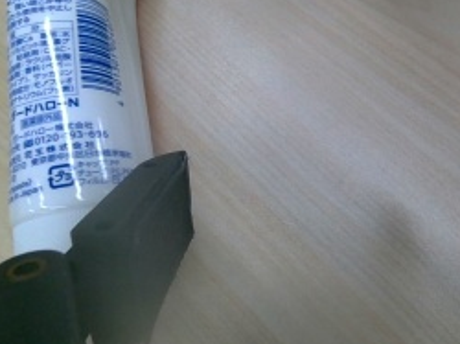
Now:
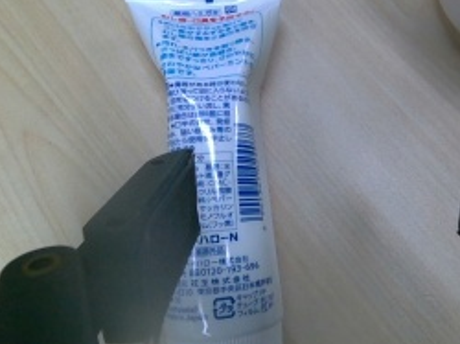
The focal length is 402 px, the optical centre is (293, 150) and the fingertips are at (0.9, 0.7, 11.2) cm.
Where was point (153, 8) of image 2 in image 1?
out of view
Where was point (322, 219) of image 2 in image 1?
[216, 121]
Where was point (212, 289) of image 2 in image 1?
[47, 157]
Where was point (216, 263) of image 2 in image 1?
[52, 130]
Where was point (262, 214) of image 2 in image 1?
[117, 89]
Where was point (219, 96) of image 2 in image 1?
out of view
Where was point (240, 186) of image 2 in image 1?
[82, 54]
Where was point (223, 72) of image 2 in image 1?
out of view
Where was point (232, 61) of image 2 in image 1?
out of view
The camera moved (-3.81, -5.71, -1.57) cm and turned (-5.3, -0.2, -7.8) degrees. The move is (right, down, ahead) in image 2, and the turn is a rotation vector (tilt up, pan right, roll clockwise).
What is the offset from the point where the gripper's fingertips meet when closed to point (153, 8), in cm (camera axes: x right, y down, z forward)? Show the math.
Match in image 1: out of view, so can't triangulate
Estimated depth ≈ 15.4 cm
Right of the camera = (x - centre x) * depth / focal length = (153 - 293) * 15.4 / 402 = -5.4 cm
Down from the camera = (y - centre y) * depth / focal length = (8 - 150) * 15.4 / 402 = -5.4 cm
From the fingertips = (right, down, depth) - fingertips = (-5.4, -5.4, 15.4) - (0.9, 0.7, 11.2) = (-6.3, -6.1, 4.2) cm
Between the fingers? no
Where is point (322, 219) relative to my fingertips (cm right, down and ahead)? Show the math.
Match in image 1: (216, 121)
Lens distortion: small
Without the rotation = (216, 121) rotated by (5.3, 0.2, 7.8) degrees = (224, 73)
Shift in y = 73 - 219 = -146 px
Pixels from centre = 73 - 150 = -77 px
Depth = (focal length * move down - pixels from centre * move ahead) / shift = (402 * (-5.71) - (-77) * (-1.57)) / (-146) = (-2295.42 - 120.89) / (-146) = -2416.31 / (-146) = 16.6 cm
Right of the camera = (x - centre x) * depth / focal length = (322 - 293) * 16.6 / 402 = 1.2 cm
Down from the camera = (y - centre y) * depth / focal length = (219 - 150) * 16.6 / 402 = 2.8 cm
From the fingertips = (right, down, depth) - fingertips = (1.2, 2.8, 16.6) - (0.9, 0.7, 11.2) = (0.3, 2.1, 5.4) cm
Between the fingers? no
